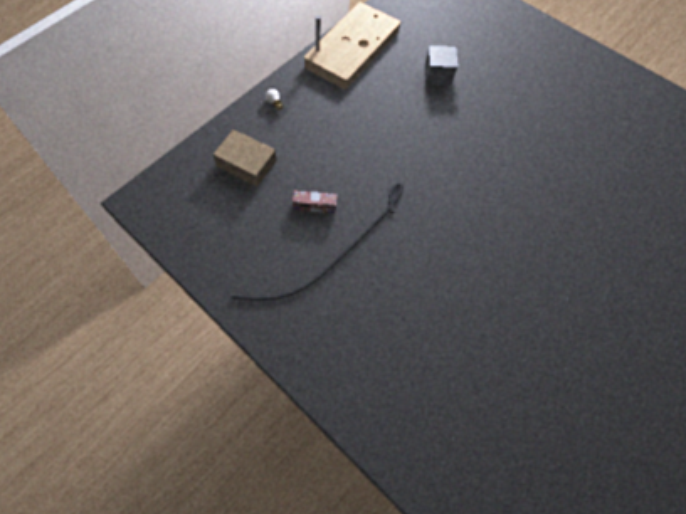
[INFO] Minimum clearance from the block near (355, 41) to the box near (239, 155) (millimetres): 189
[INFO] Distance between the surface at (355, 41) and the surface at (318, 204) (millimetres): 341
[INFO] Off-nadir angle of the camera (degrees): 25
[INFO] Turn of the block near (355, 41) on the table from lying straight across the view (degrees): 55
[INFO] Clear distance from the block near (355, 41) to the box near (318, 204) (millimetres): 227
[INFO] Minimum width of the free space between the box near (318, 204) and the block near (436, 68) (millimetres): 285
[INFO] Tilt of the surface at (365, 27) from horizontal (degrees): 0
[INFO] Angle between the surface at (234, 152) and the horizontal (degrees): 1
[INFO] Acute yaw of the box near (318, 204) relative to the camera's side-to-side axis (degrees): 4
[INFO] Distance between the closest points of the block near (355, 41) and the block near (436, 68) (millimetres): 81
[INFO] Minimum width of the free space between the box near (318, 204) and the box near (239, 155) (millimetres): 61
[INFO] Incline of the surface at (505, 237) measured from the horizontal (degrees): 0
